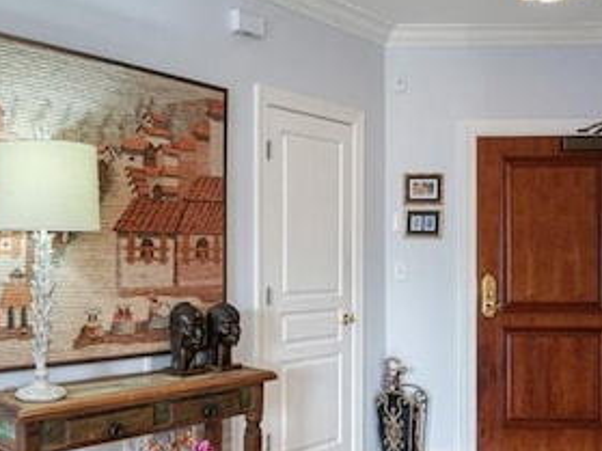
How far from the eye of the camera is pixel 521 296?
4.65m

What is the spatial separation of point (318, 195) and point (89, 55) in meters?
1.62

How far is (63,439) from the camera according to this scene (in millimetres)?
2209

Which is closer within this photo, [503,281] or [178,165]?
[178,165]

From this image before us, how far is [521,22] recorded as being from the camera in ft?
15.2

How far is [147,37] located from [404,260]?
88.3 inches

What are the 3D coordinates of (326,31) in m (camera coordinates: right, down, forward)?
(0.12, -1.06, 4.14)

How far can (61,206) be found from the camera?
87.5 inches

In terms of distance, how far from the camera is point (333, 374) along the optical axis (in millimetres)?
4084

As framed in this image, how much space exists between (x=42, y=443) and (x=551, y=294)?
11.3 feet

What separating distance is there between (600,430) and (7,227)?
12.8 feet

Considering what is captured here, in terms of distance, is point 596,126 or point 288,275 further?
point 596,126

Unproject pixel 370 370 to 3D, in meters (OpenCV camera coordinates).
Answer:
(0.39, 0.87, 4.38)

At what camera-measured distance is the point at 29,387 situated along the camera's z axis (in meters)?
2.27

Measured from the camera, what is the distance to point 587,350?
4.70 meters

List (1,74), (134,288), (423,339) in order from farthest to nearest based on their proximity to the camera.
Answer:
(423,339)
(134,288)
(1,74)

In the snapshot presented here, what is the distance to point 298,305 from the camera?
384 cm

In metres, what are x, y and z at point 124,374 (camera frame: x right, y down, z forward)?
(-0.73, 0.61, 2.85)

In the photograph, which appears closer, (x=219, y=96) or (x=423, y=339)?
(x=219, y=96)

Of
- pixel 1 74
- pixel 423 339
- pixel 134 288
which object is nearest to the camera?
pixel 1 74

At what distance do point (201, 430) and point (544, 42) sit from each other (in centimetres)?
322

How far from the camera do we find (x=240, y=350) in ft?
11.4

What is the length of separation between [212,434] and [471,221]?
2.31 meters
